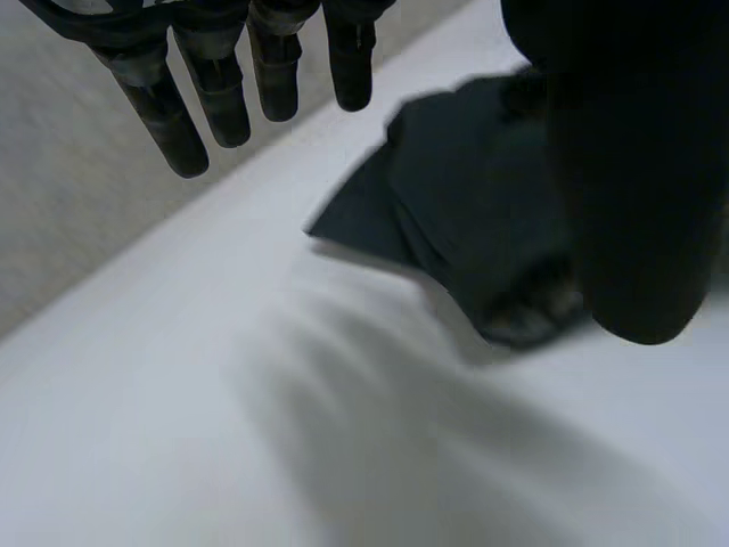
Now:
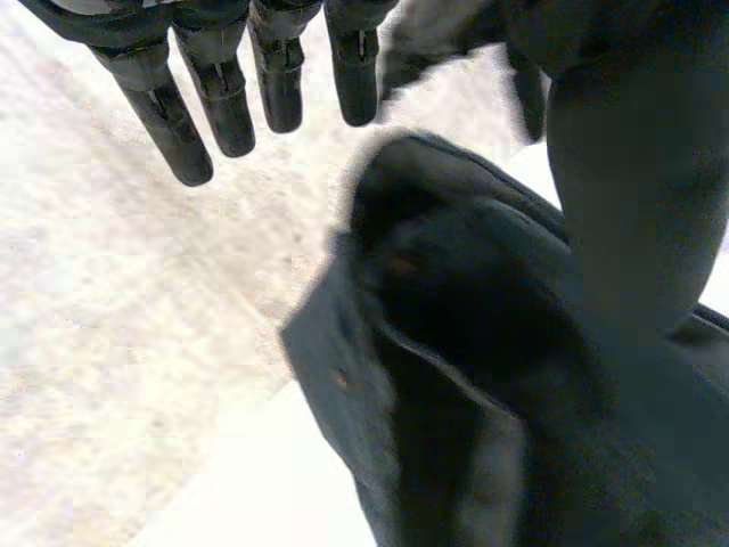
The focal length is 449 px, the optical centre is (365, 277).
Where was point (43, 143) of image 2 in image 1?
out of view
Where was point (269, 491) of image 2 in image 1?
[211, 260]
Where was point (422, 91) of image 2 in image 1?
out of view
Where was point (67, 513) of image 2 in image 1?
out of view
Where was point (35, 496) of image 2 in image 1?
out of view
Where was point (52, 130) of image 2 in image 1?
out of view
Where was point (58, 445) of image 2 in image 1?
out of view
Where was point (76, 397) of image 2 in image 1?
out of view
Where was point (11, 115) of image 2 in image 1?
out of view
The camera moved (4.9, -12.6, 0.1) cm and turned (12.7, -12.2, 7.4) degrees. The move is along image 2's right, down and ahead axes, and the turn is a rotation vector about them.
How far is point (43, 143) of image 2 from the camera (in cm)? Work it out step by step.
Match in image 1: out of view, so can't triangulate
Depth ≈ 61.1 cm
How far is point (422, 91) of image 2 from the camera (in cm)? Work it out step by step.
Match in image 1: out of view, so can't triangulate
Depth ≈ 84.0 cm
